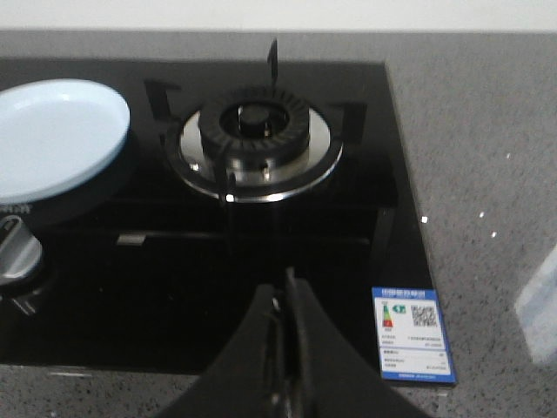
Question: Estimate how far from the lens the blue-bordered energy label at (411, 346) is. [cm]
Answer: Around 28.8 centimeters

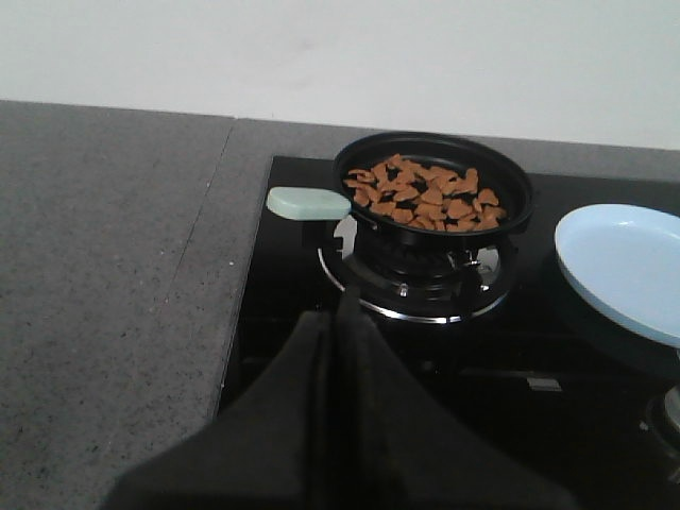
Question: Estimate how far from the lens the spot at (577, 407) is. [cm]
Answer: Around 36.4 centimeters

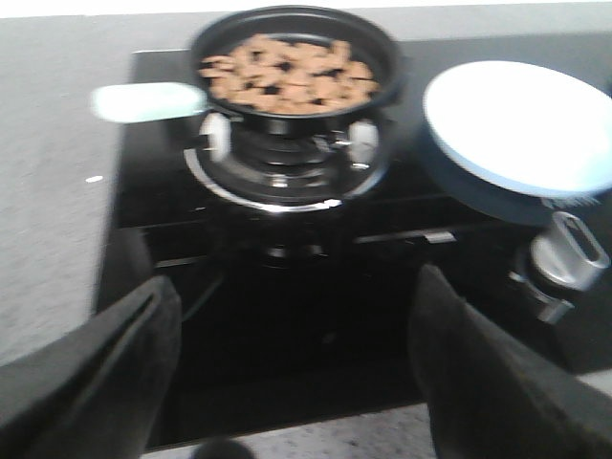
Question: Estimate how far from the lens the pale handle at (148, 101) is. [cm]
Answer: Around 26.8 centimeters

